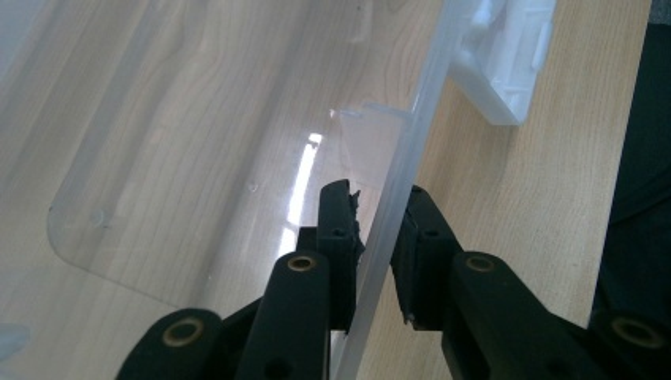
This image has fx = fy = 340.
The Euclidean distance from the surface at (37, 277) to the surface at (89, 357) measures 5 cm.
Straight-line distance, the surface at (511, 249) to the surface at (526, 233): 1 cm.
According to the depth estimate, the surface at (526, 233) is 17 cm from the camera.
